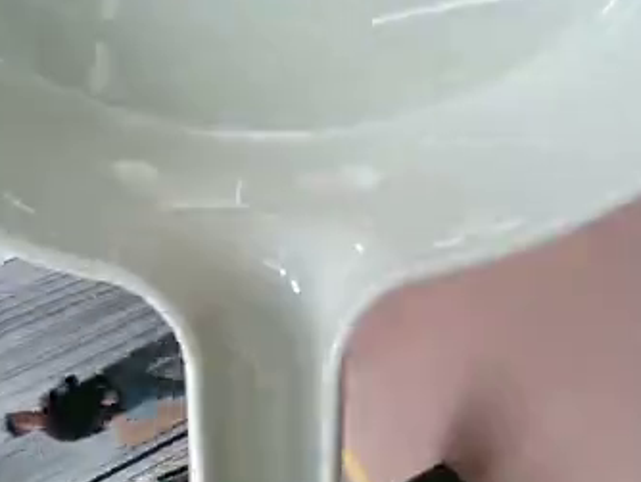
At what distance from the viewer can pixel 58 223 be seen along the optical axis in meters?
0.147

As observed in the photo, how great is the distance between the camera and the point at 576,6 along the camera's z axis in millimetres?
173

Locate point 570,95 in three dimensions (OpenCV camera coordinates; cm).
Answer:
(5.4, -3.1, 16.5)

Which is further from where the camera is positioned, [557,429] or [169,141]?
[557,429]

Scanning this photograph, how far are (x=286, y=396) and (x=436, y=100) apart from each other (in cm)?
8.3

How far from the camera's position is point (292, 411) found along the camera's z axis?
13.4 centimetres

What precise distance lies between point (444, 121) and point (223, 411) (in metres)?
0.087

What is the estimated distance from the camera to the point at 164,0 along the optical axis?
0.575ft

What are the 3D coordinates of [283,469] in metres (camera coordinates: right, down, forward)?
(-0.007, 0.042, 0.133)

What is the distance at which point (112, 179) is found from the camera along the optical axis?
16.5 centimetres

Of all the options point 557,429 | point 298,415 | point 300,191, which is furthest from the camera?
point 557,429

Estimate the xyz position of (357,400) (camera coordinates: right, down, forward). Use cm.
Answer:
(5.6, 24.0, 110.2)

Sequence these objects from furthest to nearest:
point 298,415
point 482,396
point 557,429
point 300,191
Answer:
1. point 482,396
2. point 557,429
3. point 300,191
4. point 298,415

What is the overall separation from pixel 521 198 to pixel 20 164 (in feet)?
0.341

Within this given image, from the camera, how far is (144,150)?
0.174 meters

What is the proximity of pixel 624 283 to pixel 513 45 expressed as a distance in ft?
1.309

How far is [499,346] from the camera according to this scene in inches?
27.79

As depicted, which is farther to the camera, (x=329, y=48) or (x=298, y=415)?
(x=329, y=48)

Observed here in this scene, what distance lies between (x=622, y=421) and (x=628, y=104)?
503mm

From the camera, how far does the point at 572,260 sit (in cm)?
56.9

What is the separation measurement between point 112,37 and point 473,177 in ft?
0.292

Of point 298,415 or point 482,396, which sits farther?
point 482,396

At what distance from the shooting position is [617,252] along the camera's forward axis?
525 millimetres
